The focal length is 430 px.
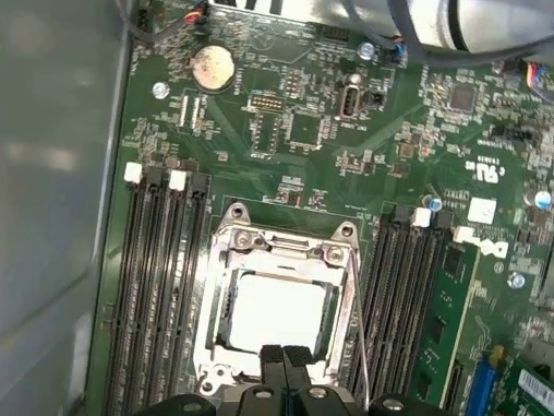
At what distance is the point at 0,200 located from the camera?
0.118m

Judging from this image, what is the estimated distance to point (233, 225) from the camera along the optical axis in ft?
0.706

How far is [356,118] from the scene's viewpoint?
217 mm

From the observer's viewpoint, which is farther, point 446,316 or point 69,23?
point 446,316

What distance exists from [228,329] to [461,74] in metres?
0.174

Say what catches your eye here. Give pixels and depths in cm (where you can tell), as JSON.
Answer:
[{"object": "round coin battery", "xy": [213, 64], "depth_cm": 20.2}, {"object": "cpu", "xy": [275, 312], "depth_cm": 21.8}, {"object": "thin wire lever", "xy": [362, 339]}]

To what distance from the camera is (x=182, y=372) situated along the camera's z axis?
0.748 ft

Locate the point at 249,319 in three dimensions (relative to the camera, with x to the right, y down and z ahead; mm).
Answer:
(-14, 56, 218)

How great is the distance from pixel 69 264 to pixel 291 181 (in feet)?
0.360

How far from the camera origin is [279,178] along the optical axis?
0.218 metres

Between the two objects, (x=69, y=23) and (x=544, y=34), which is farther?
(x=544, y=34)

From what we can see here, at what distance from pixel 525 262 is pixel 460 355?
0.060m

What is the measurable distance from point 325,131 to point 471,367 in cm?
15.1

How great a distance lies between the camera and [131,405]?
0.227 metres

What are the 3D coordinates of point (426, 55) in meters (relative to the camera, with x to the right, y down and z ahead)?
(0.068, -0.069, 0.196)

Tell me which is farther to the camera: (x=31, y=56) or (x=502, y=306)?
(x=502, y=306)

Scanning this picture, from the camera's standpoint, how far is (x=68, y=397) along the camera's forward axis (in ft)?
0.707

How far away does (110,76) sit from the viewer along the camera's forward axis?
19.0cm
